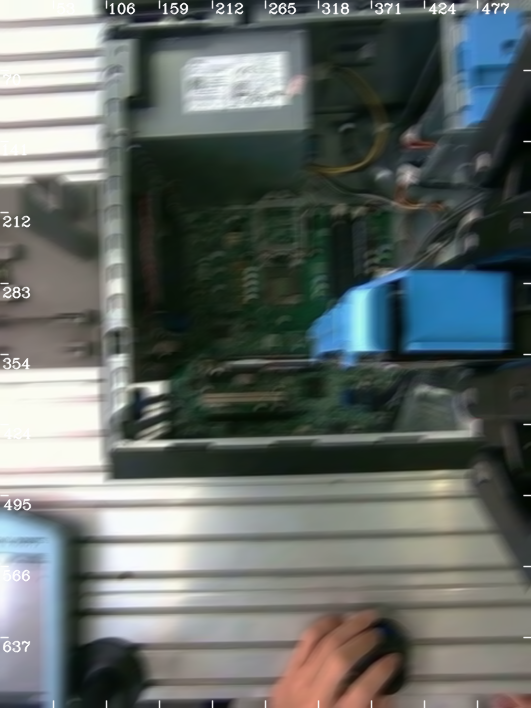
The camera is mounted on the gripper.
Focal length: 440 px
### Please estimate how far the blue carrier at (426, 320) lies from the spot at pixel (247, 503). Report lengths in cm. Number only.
42.0

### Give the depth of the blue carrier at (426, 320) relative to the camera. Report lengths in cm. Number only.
10.9

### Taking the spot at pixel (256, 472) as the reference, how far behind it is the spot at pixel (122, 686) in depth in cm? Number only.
16.3

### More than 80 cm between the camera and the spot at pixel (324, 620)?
No.

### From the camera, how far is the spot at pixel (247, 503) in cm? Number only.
48.7

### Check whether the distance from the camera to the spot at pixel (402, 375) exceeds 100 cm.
No.

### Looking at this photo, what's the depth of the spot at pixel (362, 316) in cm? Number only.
11.4

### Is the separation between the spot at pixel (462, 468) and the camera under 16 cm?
No.

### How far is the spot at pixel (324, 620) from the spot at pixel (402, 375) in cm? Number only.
28.2

